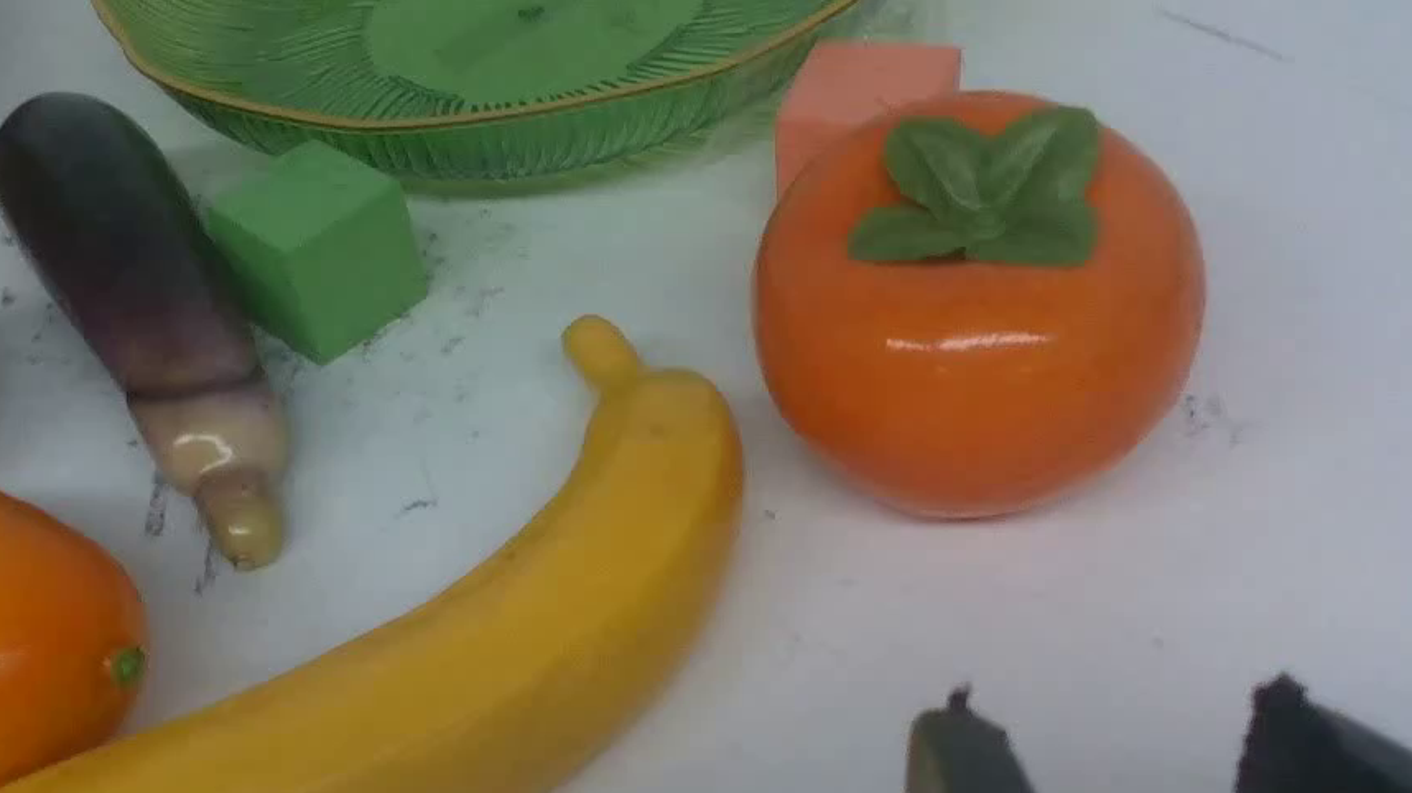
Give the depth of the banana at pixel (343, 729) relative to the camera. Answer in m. 0.230 m
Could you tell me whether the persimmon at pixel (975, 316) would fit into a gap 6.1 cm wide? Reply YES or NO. NO
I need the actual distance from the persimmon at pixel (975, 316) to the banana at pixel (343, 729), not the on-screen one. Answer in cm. 12.6 cm
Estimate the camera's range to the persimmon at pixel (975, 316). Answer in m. 0.255 m
